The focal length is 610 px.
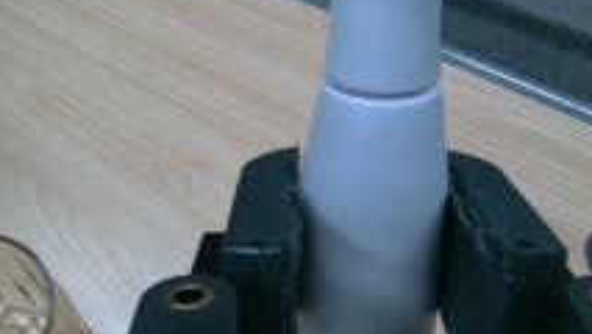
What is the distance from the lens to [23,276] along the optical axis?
0.848ft

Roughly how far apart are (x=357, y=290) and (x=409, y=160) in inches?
0.84

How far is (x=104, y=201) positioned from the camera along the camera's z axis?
371 millimetres

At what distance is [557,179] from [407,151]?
12.54 inches

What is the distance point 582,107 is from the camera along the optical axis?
3.729ft

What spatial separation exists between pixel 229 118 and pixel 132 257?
0.372ft

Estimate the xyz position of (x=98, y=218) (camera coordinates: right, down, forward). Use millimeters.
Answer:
(-117, 31, 364)

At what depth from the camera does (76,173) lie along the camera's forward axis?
0.38 m

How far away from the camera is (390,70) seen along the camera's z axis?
0.08 metres

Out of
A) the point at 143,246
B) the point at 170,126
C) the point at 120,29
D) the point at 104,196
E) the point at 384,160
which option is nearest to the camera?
the point at 384,160

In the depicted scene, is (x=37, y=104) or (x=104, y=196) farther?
(x=37, y=104)

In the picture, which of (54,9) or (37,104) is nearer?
(37,104)

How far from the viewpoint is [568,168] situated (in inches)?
14.52

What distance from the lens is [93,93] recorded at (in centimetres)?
42.5

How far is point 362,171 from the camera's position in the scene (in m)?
0.08

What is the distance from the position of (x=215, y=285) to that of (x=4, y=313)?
0.820 feet

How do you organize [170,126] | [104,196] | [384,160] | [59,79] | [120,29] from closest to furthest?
[384,160] → [104,196] → [170,126] → [59,79] → [120,29]

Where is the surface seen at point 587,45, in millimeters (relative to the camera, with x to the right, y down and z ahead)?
(613, -254, 1244)

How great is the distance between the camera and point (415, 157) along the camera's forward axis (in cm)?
8.2

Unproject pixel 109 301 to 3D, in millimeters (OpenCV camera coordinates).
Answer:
(-101, 73, 332)

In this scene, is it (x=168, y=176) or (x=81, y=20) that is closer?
(x=168, y=176)

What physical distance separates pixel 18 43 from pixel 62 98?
0.07 m
